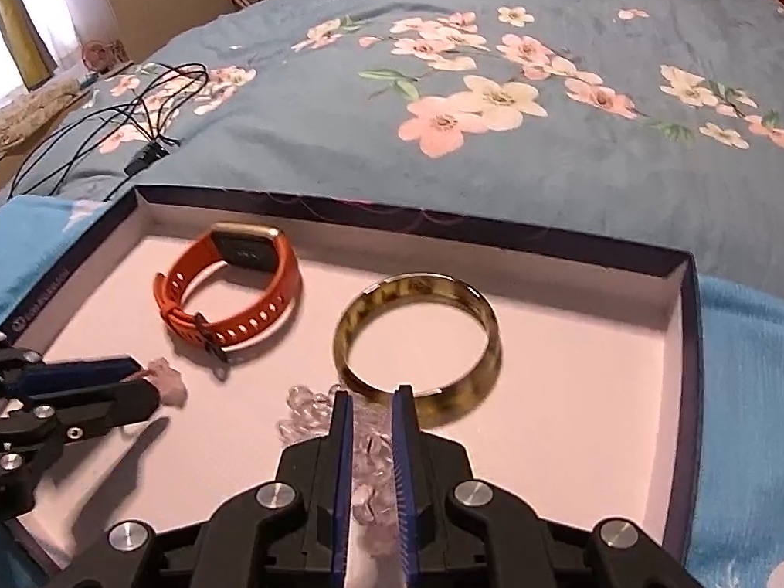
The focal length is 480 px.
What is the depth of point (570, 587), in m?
0.06
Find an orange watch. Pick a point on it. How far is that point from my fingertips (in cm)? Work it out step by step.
Where the fingertips would meet: pixel (372, 419), depth ≈ 12.9 cm
Orange watch: pixel (251, 246), depth ≈ 21.2 cm
Forward = object depth - fingertip depth = 21.2 - 12.9 = 8.3 cm
Right of the fingertips ≈ -5.4 cm
Down from the fingertips ≈ -5.6 cm
Total distance = sqrt(forward^2 + right^2 + down^2) = sqrt(8.3^2 + (-5.4)^2 + (-5.6)^2) = 11.4 cm
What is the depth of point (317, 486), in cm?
8.1
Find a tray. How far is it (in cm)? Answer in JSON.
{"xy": [586, 424], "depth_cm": 14.1}
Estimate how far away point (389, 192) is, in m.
0.38
